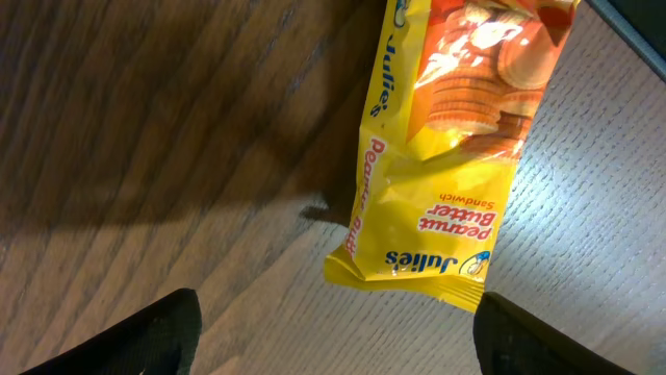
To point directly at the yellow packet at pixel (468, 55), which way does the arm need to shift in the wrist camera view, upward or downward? Up
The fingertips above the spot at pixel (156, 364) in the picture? Yes
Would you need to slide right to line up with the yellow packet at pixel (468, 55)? Yes
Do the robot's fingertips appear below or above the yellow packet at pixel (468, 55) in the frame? Below
